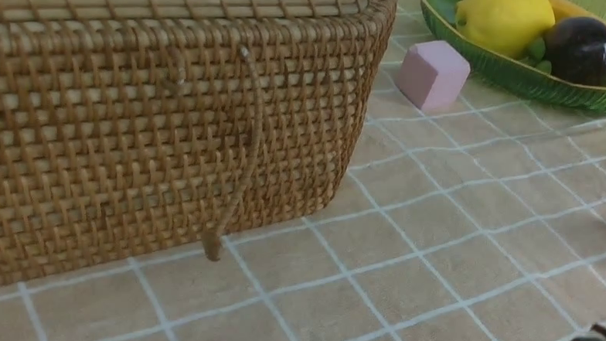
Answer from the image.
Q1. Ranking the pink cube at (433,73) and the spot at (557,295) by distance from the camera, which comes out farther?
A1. pink cube at (433,73)

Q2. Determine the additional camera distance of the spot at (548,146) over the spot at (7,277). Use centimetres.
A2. 19.6

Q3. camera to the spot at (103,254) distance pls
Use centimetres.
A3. 32.0

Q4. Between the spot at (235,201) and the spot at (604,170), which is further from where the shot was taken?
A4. spot at (604,170)

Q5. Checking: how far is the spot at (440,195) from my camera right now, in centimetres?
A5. 42.1

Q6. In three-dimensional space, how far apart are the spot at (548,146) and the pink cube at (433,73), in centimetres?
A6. 10.0

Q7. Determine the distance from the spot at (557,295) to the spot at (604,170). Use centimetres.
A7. 15.9

